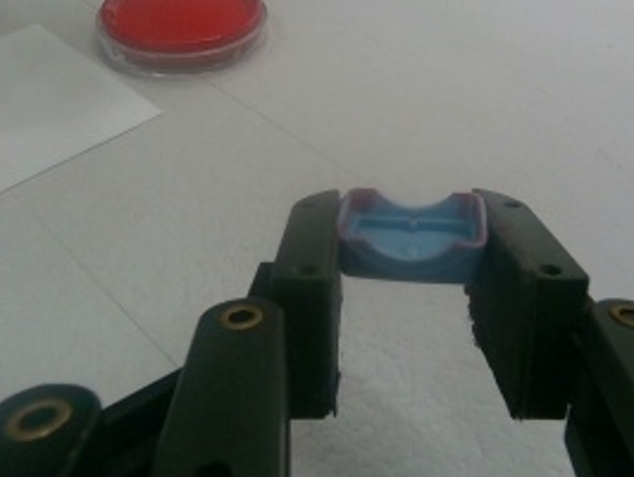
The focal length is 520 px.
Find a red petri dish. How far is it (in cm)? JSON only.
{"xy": [182, 20], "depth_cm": 24.6}
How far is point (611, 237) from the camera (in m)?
0.187
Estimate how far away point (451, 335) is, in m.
0.155
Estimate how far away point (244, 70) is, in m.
0.243
